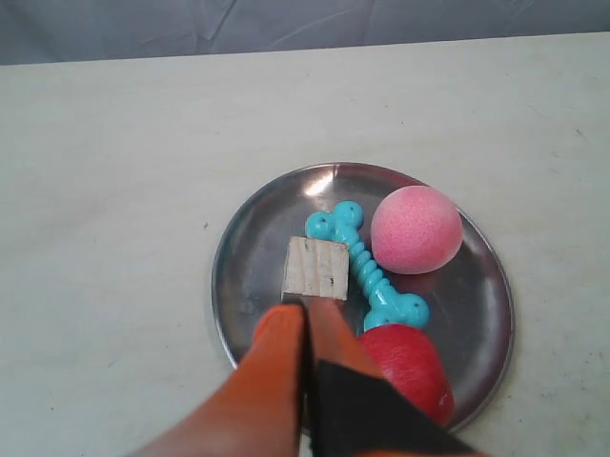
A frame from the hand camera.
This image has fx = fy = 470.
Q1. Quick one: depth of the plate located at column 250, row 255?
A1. 42 centimeters from the camera.

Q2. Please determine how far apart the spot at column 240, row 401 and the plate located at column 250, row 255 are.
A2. It comes to 35 centimeters.

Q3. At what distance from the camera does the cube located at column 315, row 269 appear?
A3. About 37 centimeters from the camera.

